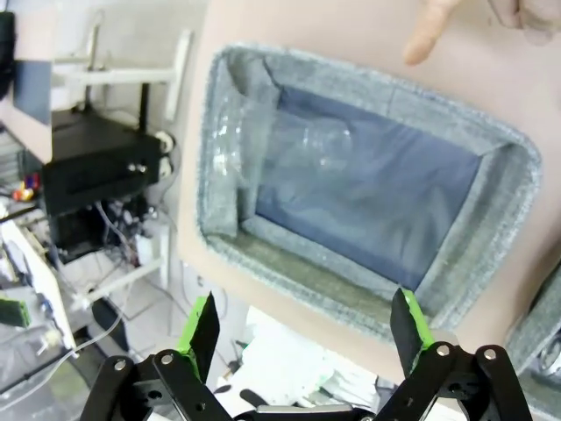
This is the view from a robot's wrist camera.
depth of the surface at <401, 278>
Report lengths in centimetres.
32.3 centimetres

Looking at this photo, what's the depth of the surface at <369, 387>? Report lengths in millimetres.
561 millimetres

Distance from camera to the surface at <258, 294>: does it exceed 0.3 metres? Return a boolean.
True

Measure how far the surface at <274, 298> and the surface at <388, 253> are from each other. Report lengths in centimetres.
17.7 centimetres

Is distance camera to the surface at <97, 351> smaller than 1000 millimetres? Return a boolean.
False

